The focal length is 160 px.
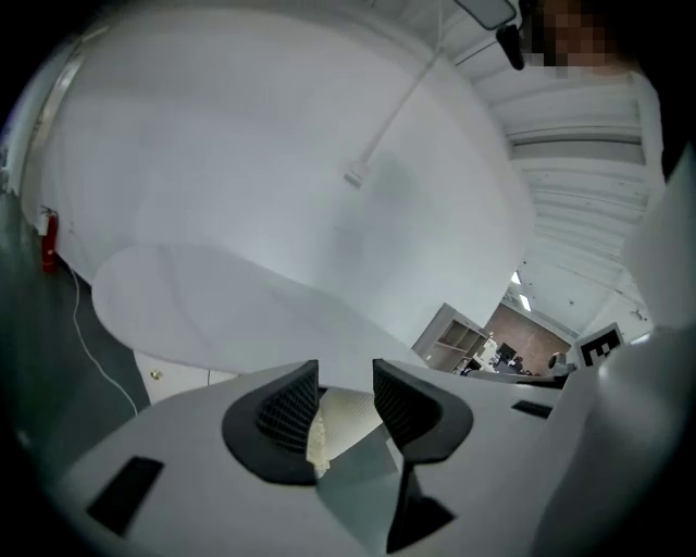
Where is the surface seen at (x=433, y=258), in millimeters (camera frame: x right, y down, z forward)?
(517, -129, 921)

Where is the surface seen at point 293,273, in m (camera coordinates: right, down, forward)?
(-0.257, -0.029, 0.750)

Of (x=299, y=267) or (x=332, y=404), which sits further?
(x=299, y=267)

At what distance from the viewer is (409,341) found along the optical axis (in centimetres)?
110.2

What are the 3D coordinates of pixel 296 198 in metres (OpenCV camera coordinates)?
(-0.220, -0.349, 0.646)

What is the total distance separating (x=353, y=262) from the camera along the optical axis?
81.2 centimetres

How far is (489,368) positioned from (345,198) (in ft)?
11.524

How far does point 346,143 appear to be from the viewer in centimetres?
60.7

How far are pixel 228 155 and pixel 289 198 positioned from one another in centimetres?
33.7

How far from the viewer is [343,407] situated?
542mm

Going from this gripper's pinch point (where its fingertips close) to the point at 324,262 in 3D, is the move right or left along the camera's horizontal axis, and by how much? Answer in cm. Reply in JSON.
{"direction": "left", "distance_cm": 11.8}

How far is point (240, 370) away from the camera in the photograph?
23.4cm

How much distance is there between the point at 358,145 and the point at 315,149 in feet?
0.638

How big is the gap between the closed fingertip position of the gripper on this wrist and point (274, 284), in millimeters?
611

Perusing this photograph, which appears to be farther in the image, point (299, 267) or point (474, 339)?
point (474, 339)

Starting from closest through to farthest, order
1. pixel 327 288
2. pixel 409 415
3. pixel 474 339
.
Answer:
1. pixel 409 415
2. pixel 327 288
3. pixel 474 339

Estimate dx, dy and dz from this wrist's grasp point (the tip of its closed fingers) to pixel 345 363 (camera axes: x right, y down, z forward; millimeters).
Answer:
(-15, 174, 305)

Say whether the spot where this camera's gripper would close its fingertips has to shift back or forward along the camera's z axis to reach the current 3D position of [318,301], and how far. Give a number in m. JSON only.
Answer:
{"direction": "forward", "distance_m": 0.617}

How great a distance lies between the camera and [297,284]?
75.0cm

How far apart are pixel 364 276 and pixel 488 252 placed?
1.041 metres

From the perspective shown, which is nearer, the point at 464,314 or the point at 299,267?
the point at 299,267

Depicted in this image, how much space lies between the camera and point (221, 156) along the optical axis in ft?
1.606

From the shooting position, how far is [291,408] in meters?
0.072

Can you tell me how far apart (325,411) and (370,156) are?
116.6 centimetres

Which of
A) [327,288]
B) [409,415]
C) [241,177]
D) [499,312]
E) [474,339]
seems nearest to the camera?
[409,415]

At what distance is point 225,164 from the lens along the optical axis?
1.676 ft

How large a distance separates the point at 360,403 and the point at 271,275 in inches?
24.53
